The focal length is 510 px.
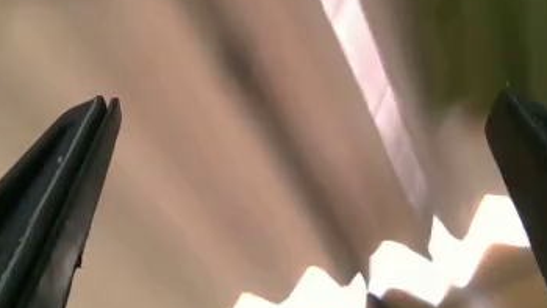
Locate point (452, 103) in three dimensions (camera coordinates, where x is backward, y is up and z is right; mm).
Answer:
(-994, 98, 348)

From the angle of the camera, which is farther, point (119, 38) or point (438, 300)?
point (438, 300)

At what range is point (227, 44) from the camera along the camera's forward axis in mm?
847

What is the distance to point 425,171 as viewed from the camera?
111.9cm

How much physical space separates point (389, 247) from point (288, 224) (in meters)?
0.30

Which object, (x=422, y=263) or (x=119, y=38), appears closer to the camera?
(x=119, y=38)

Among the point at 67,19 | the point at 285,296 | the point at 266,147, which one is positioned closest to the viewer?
the point at 67,19

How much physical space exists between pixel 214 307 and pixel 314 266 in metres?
0.28

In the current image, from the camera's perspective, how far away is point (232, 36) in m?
0.84

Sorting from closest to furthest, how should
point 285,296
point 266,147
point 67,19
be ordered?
1. point 67,19
2. point 266,147
3. point 285,296

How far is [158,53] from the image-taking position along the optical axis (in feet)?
2.76

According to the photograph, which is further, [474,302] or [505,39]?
[474,302]

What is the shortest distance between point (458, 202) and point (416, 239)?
0.528ft

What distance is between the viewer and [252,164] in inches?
40.64

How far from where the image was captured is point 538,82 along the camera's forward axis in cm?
85.6

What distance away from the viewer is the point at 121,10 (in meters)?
0.78

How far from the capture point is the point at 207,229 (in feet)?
3.68

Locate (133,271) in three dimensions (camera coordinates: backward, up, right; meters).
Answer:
(-1.155, -0.266, -0.321)

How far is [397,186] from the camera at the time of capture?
45.27 inches

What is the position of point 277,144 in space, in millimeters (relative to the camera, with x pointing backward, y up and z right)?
(-1008, 19, 5)

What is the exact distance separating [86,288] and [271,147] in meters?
0.55

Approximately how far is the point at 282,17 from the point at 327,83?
163mm

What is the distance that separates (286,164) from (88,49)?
44.9cm
